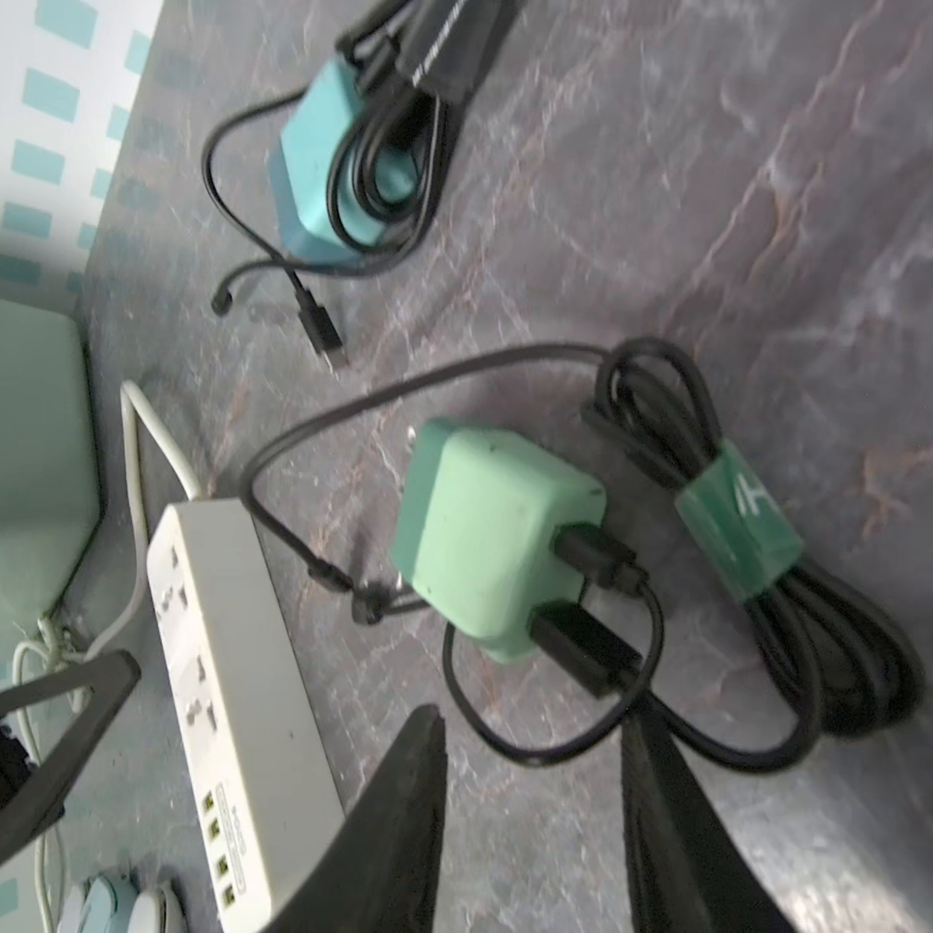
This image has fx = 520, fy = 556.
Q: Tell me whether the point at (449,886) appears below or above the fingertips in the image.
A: below
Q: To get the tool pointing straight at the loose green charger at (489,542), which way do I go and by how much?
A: 1.0 centimeters to the left, 1.8 centimeters up
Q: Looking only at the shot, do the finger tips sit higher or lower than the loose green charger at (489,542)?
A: lower
